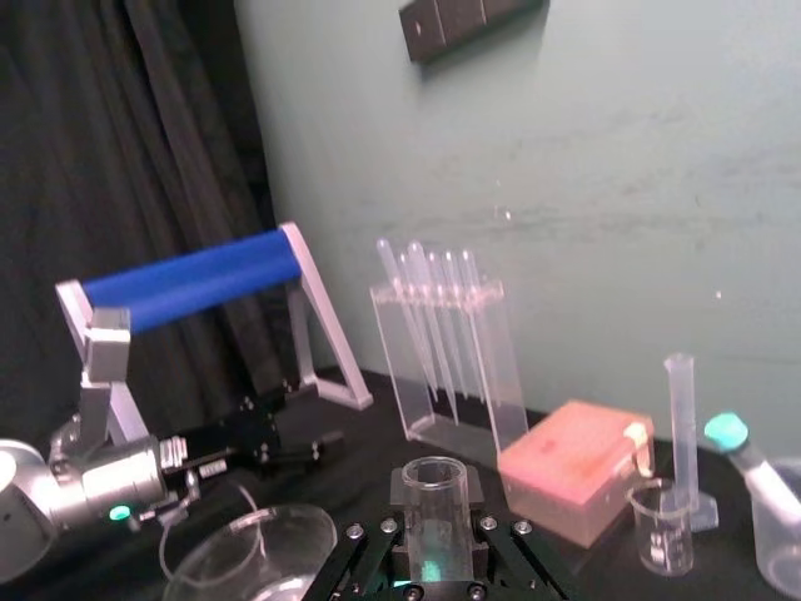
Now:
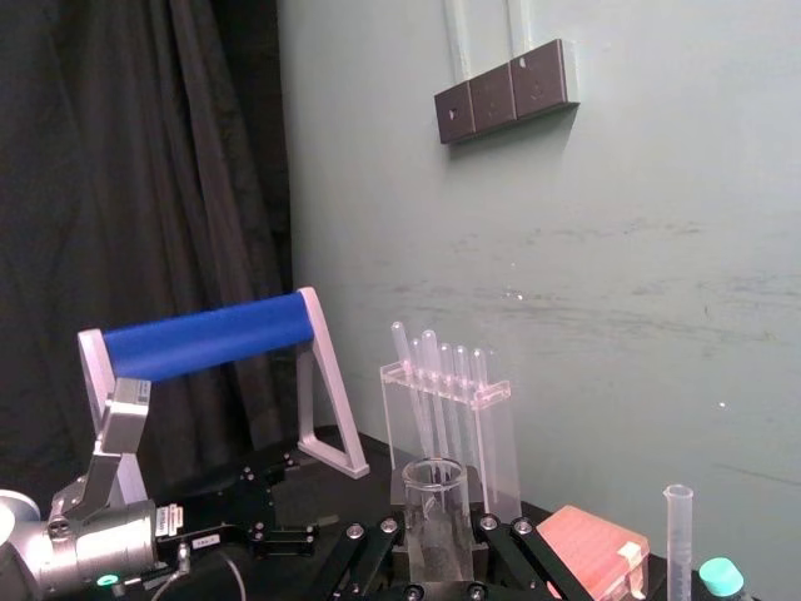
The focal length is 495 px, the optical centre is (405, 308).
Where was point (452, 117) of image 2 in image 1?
[419, 31]
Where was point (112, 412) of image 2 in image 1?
[93, 341]
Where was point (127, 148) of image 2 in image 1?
[83, 106]
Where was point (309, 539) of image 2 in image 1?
[315, 455]
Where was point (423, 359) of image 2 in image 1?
[412, 274]
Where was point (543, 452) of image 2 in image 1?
[545, 369]
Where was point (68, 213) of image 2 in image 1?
[33, 182]
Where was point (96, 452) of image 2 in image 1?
[85, 384]
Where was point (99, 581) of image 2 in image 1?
[112, 515]
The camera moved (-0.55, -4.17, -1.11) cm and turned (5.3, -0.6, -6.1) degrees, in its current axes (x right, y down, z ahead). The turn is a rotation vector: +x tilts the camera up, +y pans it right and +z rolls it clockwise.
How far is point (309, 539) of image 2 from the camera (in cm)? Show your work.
Match in image 1: (315, 455)
Lens distortion: small
Without the rotation = (315, 455) rotated by (-5.3, 0.6, 6.1) degrees = (300, 495)
Disparity in y = 495 - 539 = -44 px
Pixels from centre = 495 - 308 = 187 px
Depth = (focal length × move down - pixels from centre × move ahead) / disparity = (495 × (-4.17) - 187 × (-1.11)) / (-44) = (-2064.15 - (-207.57)) / (-44) = -1856.58 / (-44) = 42.2 cm
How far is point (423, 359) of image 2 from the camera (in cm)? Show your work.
Match in image 1: (412, 274)
Lens distortion: small
Without the rotation = (412, 274) rotated by (-5.3, 0.6, 6.1) degrees = (418, 321)
Disparity in y = 321 - 359 = -38 px
Pixels from centre = 321 - 308 = 13 px
Depth = (focal length × move down - pixels from centre × move ahead) / disparity = (495 × (-4.17) - 13 × (-1.11)) / (-38) = (-2064.15 - (-14.43)) / (-38) = -2049.72 / (-38) = 53.9 cm
